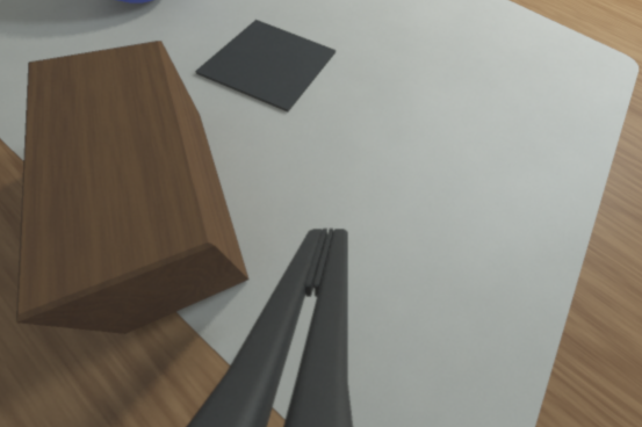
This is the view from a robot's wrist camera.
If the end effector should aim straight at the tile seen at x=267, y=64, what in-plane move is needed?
left: 5.5cm, then up: 6.6cm
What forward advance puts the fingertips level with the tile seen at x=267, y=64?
11.8cm
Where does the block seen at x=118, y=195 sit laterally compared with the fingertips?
left: 6.5cm
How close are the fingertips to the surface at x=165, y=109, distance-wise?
7.9cm
